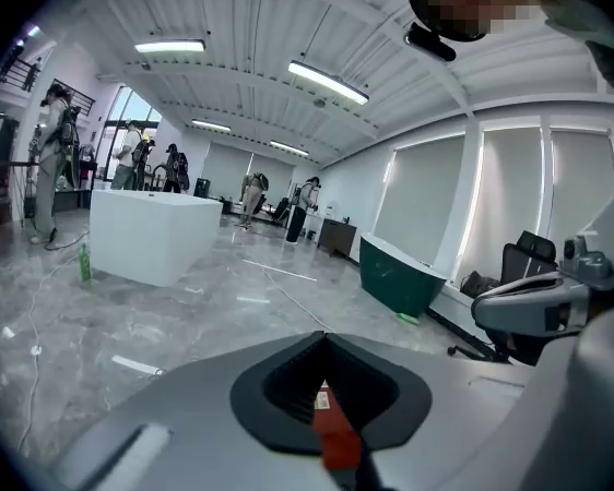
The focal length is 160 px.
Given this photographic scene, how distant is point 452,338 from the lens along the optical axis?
1103 mm

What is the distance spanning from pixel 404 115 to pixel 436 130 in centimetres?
61.7

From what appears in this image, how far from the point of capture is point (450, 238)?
1.568m

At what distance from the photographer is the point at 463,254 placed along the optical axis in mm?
1499

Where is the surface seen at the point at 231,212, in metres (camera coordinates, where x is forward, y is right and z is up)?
(5.703, -2.754, 1.214)

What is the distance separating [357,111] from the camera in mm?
2588

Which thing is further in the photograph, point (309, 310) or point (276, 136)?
point (276, 136)

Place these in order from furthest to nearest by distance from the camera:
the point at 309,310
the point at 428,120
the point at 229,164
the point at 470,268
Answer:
the point at 229,164, the point at 428,120, the point at 470,268, the point at 309,310

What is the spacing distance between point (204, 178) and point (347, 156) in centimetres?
454.7

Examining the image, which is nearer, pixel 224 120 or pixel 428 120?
pixel 428 120

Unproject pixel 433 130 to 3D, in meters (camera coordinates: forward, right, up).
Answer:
(1.962, 2.039, 1.963)

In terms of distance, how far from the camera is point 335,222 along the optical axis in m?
3.478

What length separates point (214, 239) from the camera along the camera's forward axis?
211.5cm

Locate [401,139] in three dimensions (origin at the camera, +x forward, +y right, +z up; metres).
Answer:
(2.644, 1.826, 2.153)

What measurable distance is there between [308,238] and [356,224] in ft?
6.605

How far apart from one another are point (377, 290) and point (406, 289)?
0.377 m

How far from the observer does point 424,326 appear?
128.1 cm

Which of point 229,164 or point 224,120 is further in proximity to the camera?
point 229,164

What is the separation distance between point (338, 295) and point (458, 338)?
4.453 ft

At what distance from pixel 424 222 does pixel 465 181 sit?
849 mm

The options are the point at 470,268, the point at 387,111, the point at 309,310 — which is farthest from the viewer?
the point at 387,111

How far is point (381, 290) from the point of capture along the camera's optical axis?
168.7 centimetres

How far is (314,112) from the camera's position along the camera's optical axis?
3.056 metres
